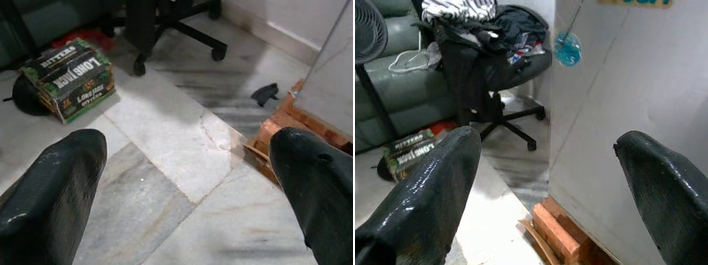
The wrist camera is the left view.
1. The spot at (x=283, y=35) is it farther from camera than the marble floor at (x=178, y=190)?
yep
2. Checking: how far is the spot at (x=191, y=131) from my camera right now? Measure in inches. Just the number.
37.2
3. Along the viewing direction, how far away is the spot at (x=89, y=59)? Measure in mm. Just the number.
927
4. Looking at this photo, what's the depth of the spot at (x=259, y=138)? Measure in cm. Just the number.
83.2
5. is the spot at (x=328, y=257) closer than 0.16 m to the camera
yep
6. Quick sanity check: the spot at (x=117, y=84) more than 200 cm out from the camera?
nope
